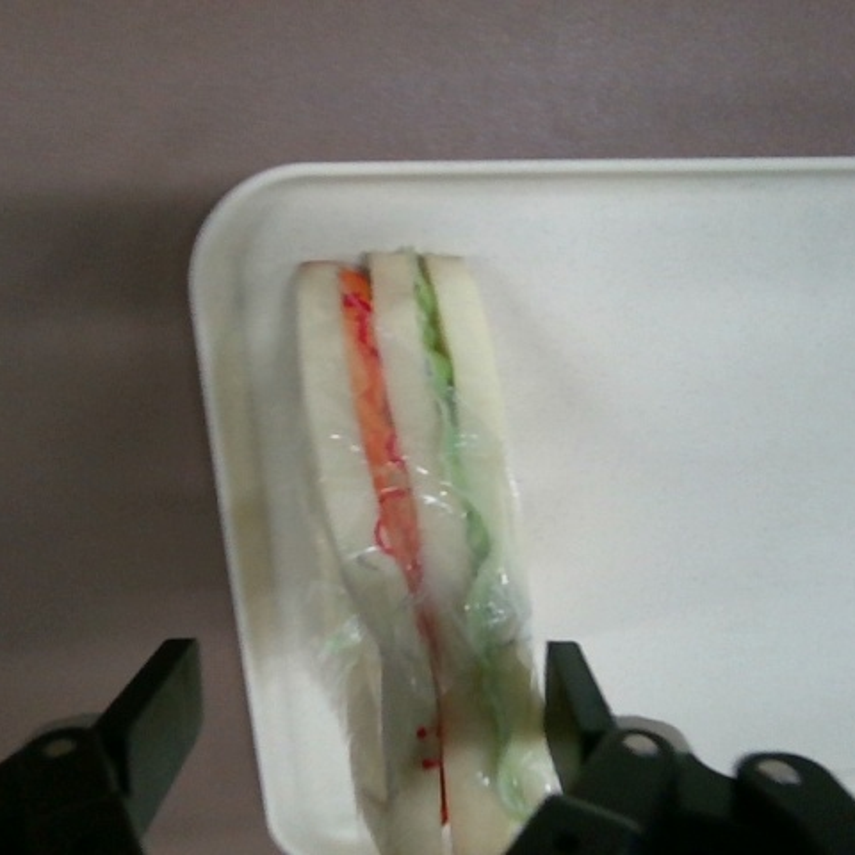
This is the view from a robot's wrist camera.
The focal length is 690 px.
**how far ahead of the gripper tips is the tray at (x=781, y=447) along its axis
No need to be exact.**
82 mm

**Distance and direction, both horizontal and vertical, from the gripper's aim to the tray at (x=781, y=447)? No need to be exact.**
right: 135 mm / up: 35 mm

